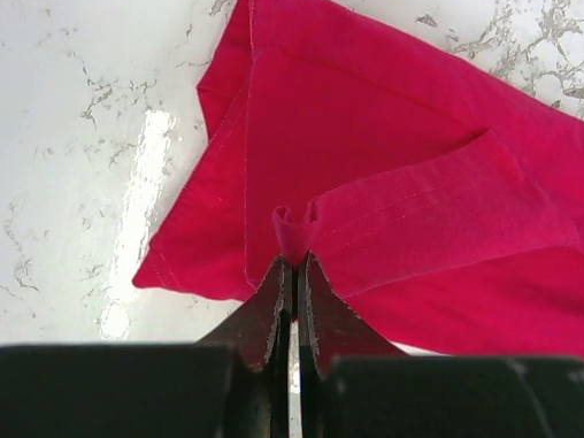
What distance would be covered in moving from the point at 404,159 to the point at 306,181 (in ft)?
0.214

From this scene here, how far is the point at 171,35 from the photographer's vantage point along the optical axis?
26.2 centimetres

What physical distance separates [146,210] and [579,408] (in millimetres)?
272

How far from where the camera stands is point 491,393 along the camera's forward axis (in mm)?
32

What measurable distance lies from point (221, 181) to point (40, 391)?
0.247 m

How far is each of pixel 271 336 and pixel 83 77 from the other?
0.771 feet

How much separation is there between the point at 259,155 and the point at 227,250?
2.42 inches

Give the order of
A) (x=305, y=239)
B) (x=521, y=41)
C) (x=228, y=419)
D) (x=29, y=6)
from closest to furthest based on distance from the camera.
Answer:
(x=228, y=419) < (x=305, y=239) < (x=29, y=6) < (x=521, y=41)

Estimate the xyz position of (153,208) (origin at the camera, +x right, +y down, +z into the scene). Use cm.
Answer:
(-8.5, -0.6, 27.9)

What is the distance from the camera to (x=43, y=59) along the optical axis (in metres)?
0.254

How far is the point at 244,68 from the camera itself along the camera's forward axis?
0.265m

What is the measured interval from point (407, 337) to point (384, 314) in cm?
2.5

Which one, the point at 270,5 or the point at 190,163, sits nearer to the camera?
the point at 270,5

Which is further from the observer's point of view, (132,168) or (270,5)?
(132,168)

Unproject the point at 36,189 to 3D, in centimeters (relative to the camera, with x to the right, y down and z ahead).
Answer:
(-15.1, -1.8, 26.6)

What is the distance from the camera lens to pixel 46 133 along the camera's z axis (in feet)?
0.859

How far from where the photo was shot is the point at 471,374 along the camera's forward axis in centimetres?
3.3

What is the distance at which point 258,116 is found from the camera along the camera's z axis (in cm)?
26.3

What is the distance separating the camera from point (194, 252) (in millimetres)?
276

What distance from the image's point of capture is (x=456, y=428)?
0.031 meters

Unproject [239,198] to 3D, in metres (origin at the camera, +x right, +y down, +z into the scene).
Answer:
(-0.032, -0.013, 0.279)

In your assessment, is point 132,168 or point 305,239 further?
point 132,168

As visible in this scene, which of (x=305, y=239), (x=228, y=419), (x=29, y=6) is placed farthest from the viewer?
(x=29, y=6)
